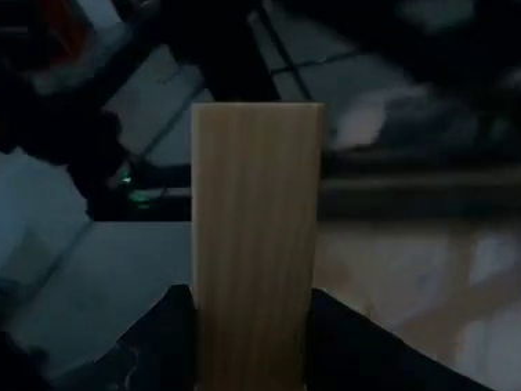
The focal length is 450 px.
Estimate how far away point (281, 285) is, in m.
0.090
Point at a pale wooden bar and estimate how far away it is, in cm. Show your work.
Location: (256, 261)
Edges: (192, 272), (311, 272)
Apparent span = 311 - 192 = 119 px
True span ≈ 2.4 cm
Depth = focal length × true span / apparent span = 450 × 2.4 / 119 = 9.1 cm
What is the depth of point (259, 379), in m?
0.094
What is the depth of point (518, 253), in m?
0.275
